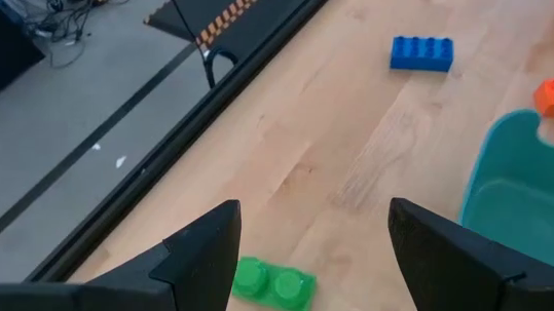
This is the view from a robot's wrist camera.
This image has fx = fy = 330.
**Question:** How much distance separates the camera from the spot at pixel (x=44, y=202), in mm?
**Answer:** around 1407 mm

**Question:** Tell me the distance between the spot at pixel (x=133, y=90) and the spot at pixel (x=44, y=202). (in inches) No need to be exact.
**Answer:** around 26 in

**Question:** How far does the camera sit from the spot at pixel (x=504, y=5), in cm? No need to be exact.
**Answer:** around 40 cm

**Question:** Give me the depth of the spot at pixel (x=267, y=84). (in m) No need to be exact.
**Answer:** around 0.39 m

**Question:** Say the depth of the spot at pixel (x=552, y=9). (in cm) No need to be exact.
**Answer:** around 39 cm

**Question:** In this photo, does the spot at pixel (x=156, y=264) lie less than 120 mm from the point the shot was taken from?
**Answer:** yes

